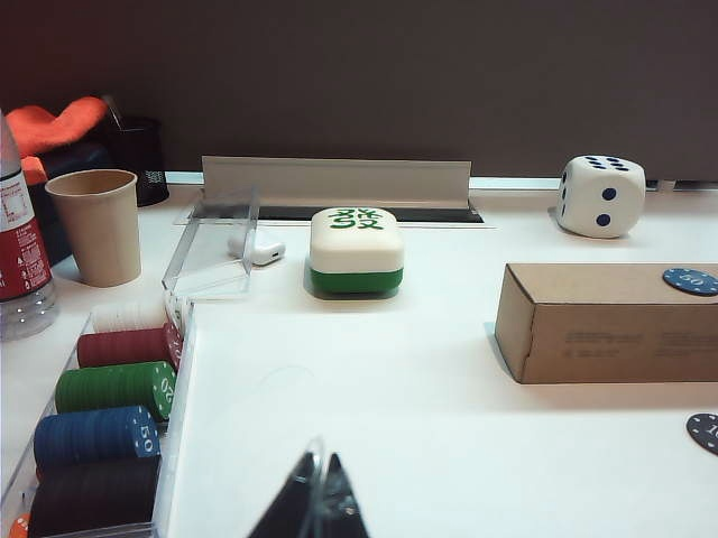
<question>Should the TCP slide left or right to align with the box located at (574, 322)?</question>
<answer>right</answer>
<question>For the chip located at (697, 283), what's the left/right correction for the gripper?</question>
<answer>right by 9.6 inches</answer>
<question>Estimate how much forward motion is left before the fingertips come level with the box located at (574, 322).</question>
<answer>9.0 inches</answer>
<question>Approach-axis distance from fingertips to the chip located at (697, 283), please.</question>
<answer>10.2 inches</answer>
